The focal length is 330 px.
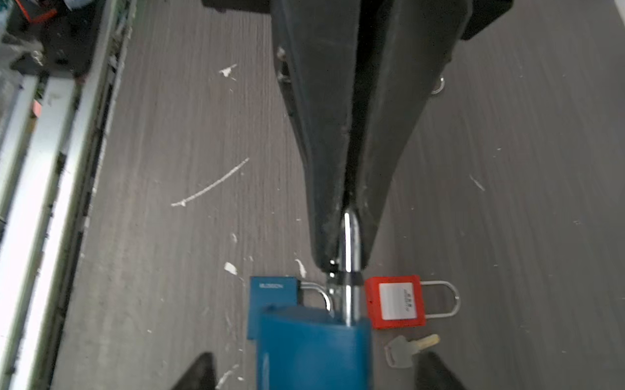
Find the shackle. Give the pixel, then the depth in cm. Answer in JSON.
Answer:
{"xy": [352, 239], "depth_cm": 9.8}

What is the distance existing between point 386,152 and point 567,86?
19.48 inches

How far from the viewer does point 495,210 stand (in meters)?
0.355

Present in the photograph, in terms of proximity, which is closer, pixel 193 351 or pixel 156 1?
pixel 193 351

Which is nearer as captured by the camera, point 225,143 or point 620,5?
point 225,143

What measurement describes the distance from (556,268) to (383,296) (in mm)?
207

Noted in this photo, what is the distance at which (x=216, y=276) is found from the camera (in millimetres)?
284

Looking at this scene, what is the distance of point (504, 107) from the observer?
15.98 inches

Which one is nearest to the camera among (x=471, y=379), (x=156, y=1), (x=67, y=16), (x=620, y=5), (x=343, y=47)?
(x=343, y=47)

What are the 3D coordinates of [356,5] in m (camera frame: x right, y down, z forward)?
(0.011, -0.044, 0.080)

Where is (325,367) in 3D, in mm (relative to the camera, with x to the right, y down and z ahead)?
(3, 44, 93)

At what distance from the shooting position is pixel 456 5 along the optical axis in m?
0.082

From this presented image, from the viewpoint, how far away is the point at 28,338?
0.813 ft

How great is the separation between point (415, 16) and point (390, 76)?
0.049ft

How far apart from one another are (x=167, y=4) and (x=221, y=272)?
0.281 meters

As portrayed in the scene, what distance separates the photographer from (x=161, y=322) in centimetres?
26.6

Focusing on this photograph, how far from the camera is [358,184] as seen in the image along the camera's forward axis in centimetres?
9.8

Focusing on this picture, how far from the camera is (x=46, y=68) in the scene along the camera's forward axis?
0.302 meters
